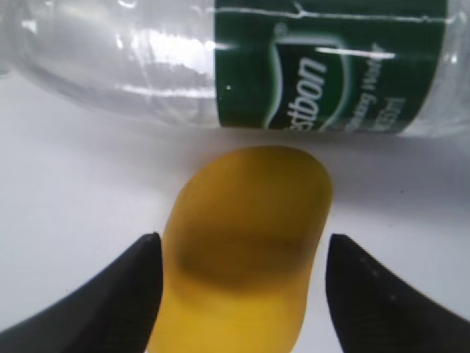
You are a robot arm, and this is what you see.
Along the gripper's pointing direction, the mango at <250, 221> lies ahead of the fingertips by 1.8 cm.
